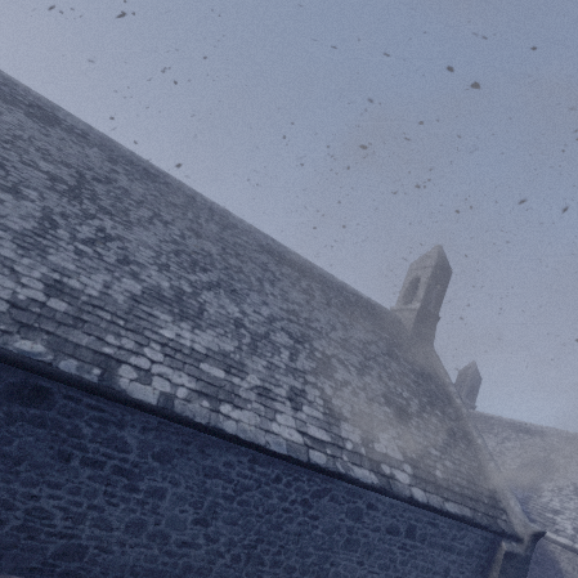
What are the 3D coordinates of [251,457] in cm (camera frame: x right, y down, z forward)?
(-68, 324, 776)

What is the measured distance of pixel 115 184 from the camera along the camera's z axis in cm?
1173

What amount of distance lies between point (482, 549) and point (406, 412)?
3938 mm

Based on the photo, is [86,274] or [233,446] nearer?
[233,446]

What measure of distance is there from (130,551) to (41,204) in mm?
6985

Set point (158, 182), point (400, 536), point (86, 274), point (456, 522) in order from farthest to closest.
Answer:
point (158, 182)
point (456, 522)
point (400, 536)
point (86, 274)

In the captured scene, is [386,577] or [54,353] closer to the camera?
[54,353]

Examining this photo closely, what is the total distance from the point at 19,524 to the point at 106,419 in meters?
1.79

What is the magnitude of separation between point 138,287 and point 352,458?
233 inches

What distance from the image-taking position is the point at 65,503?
6.46 meters

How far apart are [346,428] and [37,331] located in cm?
658

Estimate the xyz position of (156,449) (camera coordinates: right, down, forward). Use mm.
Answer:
(-2224, 2769, 7072)

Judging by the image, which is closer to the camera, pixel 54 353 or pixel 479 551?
pixel 54 353

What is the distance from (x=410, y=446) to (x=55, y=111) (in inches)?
542

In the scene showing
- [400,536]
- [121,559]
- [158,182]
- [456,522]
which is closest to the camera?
[121,559]

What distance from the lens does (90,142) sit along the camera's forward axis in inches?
507

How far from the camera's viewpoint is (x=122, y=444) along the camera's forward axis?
687cm

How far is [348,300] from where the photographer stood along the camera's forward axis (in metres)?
15.5

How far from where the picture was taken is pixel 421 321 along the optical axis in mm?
17119

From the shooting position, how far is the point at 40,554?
6267mm

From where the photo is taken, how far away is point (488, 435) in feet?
88.7

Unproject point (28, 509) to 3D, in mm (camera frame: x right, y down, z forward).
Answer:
(-3826, 3296, 6270)

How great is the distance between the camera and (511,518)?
1090 centimetres
